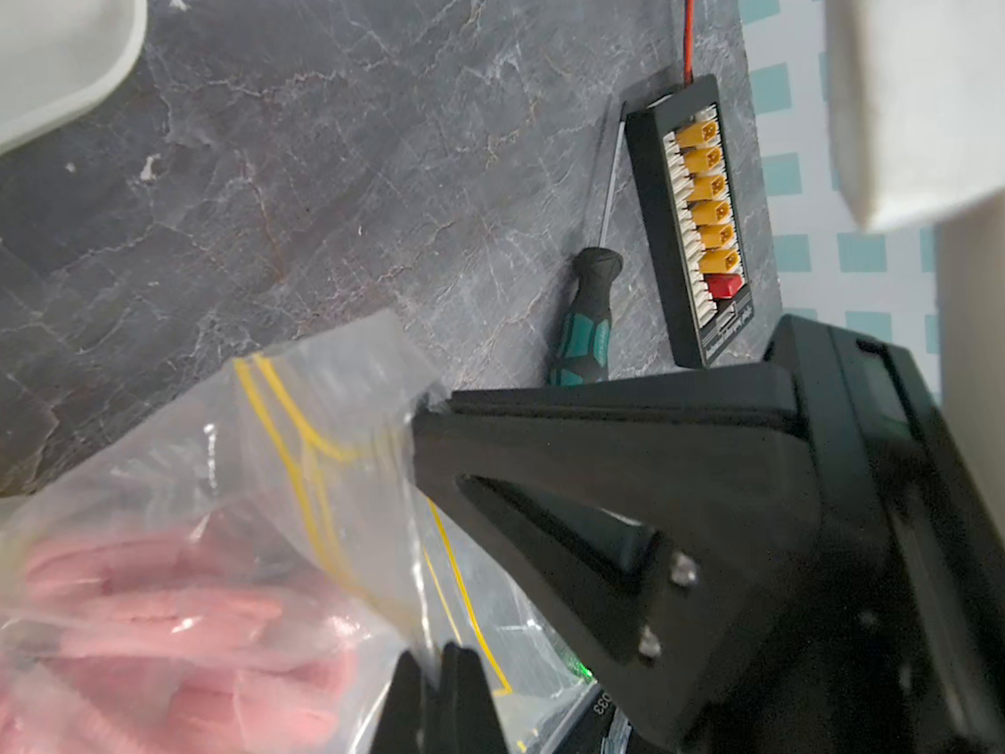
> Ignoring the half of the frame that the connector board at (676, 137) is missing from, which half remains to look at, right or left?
right
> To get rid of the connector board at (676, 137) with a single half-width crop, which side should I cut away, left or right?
right
